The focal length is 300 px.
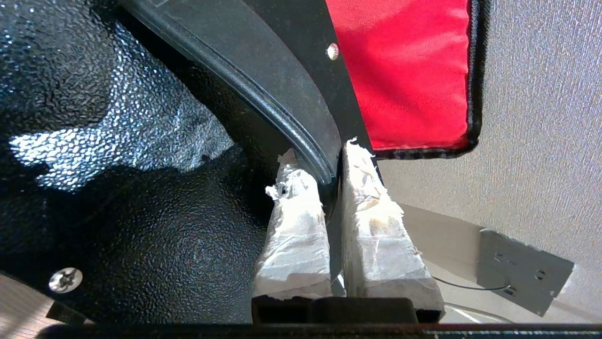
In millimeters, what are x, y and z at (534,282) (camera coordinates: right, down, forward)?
(321, 151, 410)

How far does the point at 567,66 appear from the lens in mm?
203

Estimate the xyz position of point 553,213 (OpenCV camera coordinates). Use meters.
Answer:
(0.256, 0.041, 0.303)

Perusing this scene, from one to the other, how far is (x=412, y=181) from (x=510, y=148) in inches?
5.45

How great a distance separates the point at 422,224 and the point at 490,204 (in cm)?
13.3

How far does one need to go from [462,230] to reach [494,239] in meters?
0.040

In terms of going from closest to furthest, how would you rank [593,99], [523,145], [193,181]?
[193,181], [593,99], [523,145]

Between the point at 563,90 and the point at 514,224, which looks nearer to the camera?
the point at 563,90

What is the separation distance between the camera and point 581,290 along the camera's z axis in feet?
1.213

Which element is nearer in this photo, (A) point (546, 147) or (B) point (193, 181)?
(B) point (193, 181)

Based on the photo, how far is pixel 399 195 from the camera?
442 mm

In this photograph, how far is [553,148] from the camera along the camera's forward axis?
251 millimetres

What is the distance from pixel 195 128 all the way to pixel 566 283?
479 mm

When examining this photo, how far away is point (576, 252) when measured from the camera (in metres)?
0.326

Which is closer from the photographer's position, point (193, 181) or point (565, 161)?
point (193, 181)

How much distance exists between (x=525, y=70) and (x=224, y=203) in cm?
23.4

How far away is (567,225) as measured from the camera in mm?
304

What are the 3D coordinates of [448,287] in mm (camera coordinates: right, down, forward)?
(288, 225, 587)

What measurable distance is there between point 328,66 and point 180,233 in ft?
0.310

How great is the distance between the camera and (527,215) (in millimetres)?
326

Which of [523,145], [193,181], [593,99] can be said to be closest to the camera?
[193,181]

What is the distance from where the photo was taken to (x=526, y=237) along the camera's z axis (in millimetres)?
353

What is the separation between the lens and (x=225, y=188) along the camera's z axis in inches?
5.34
